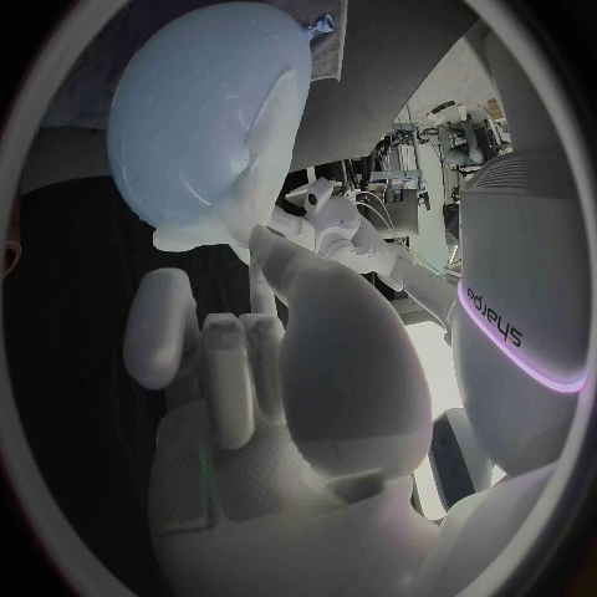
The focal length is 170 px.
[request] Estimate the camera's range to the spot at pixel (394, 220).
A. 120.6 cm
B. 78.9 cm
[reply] A. 120.6 cm
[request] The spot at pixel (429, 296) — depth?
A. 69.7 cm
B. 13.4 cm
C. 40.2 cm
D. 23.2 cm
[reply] C. 40.2 cm
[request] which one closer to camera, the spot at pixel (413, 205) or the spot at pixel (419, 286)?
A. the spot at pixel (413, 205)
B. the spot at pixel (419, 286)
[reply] B. the spot at pixel (419, 286)
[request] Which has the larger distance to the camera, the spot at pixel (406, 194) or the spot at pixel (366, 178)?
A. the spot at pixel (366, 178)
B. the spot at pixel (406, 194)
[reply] B. the spot at pixel (406, 194)
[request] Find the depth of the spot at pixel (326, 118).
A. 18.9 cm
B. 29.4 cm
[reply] B. 29.4 cm
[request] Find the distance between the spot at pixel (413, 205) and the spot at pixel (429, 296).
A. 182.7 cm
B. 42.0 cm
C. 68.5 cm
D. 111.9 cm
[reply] D. 111.9 cm
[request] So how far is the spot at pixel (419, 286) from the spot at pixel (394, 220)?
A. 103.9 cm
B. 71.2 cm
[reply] A. 103.9 cm
